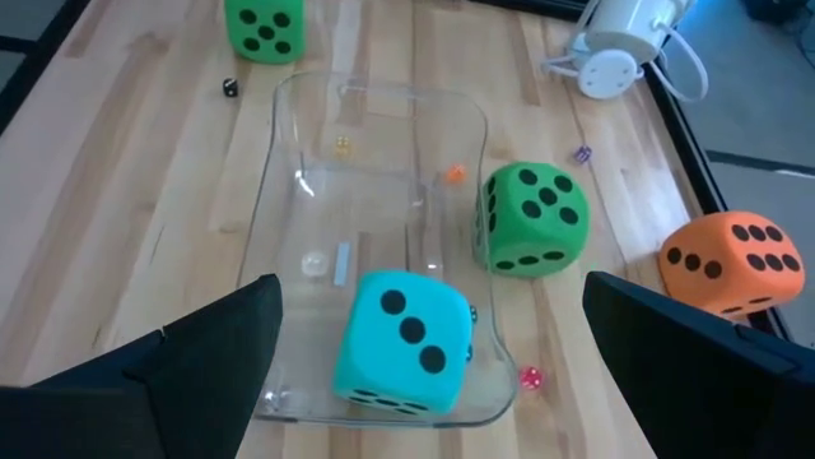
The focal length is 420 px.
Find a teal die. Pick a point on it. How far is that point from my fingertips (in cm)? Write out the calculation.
Where the fingertips would meet: at (445, 300), depth: about 10.9 cm
Teal die: at (405, 349), depth: about 25.4 cm
Ahead = object depth - fingertip depth = 25.4 - 10.9 = 14.5 cm
Right of the fingertips: about -1.0 cm
Down from the fingertips: about 5.5 cm
Total distance = sqrt(ahead^2 + right^2 + down^2) = sqrt(14.5^2 + (-1.0)^2 + 5.5^2) = 15.5 cm
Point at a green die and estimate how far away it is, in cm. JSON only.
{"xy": [532, 225], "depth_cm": 32.9}
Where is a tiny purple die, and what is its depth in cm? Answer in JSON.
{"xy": [583, 152], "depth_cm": 48.9}
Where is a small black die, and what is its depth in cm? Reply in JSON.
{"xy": [231, 83], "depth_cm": 42.5}
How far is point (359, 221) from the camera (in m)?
0.39
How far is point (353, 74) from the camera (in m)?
0.49
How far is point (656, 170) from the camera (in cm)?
50.8
